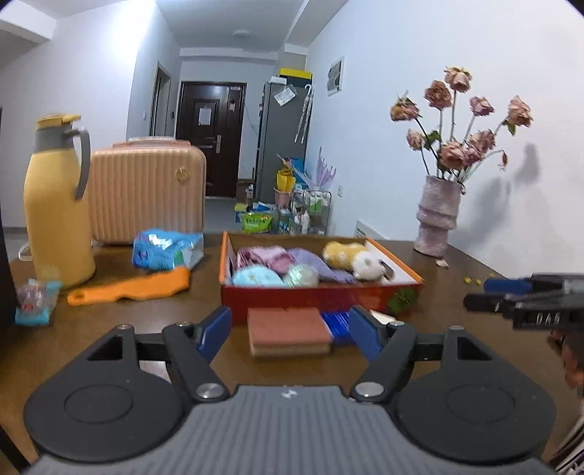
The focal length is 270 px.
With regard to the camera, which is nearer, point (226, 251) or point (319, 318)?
point (319, 318)

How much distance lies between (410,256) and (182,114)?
4.73m

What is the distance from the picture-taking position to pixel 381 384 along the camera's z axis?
61mm

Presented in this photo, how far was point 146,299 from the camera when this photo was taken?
1.345ft

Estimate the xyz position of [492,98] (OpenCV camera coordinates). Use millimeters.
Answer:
(710, -510, 659)

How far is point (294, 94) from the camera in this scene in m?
2.88

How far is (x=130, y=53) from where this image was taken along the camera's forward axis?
6.289 feet

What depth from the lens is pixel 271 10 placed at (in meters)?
2.38

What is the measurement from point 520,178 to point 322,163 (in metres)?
2.08

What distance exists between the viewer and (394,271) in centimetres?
51.1

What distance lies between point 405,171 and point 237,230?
2290 millimetres

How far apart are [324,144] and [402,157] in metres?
1.33

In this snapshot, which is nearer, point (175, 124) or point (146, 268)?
point (146, 268)

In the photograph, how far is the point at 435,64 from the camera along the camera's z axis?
3.049 feet

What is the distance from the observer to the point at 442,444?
36 mm

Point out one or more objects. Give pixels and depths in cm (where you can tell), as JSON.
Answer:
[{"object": "light blue plush", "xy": [257, 278]}, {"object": "yellow thermos", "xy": [58, 205], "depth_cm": 33.5}, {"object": "orange strip", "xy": [131, 289], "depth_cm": 42.5}, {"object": "blue tissue pack", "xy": [166, 252], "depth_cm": 49.8}, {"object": "orange box", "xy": [321, 292], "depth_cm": 38.5}, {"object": "peach suitcase", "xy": [146, 194], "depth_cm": 55.5}]

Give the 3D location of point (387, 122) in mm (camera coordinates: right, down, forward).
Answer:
(561, -710, 1415)

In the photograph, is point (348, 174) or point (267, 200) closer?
point (348, 174)
